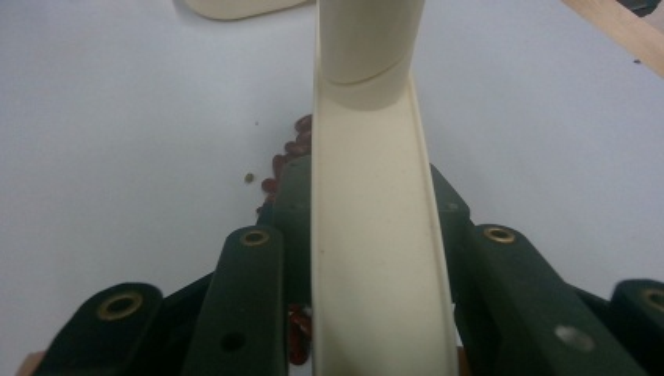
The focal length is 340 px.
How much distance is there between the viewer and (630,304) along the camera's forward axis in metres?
0.058

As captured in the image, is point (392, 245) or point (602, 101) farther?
point (602, 101)

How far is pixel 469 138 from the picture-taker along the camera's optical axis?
0.202m

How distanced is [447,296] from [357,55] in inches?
2.28

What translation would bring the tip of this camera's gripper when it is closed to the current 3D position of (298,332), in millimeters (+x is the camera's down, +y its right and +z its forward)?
(48, -21, 16)

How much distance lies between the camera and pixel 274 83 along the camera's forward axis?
8.39 inches

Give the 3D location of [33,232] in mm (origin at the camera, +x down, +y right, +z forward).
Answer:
(20, -134, 152)

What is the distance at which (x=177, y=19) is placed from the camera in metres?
0.240

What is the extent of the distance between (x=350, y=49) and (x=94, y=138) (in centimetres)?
16.5

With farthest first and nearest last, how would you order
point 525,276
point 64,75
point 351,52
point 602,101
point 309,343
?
point 602,101 > point 64,75 > point 309,343 > point 351,52 > point 525,276

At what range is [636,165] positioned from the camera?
7.90 inches

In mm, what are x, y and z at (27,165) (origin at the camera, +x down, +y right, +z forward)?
(-11, -152, 169)

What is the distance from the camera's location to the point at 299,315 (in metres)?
0.129

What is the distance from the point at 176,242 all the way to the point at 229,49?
0.138 meters

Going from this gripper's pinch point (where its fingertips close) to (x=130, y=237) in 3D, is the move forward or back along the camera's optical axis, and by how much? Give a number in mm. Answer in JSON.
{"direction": "forward", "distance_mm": 42}

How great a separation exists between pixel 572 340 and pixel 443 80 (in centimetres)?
20.6

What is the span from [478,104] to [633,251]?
0.373 feet

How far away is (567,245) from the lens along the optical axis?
0.170 metres

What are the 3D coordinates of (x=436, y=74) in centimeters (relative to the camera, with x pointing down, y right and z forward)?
(-7.7, 7.1, 23.0)

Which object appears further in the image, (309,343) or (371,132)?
(309,343)

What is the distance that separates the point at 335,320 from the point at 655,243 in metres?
0.198

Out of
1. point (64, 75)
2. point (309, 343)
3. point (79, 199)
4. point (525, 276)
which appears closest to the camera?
point (525, 276)

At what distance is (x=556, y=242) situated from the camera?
0.170 metres

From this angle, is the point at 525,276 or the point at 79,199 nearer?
the point at 525,276

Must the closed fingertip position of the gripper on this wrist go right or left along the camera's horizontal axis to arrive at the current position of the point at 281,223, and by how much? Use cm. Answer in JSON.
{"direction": "left", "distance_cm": 2.1}

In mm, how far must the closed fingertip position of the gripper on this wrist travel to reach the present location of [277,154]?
83

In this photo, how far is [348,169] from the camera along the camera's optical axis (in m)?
0.082
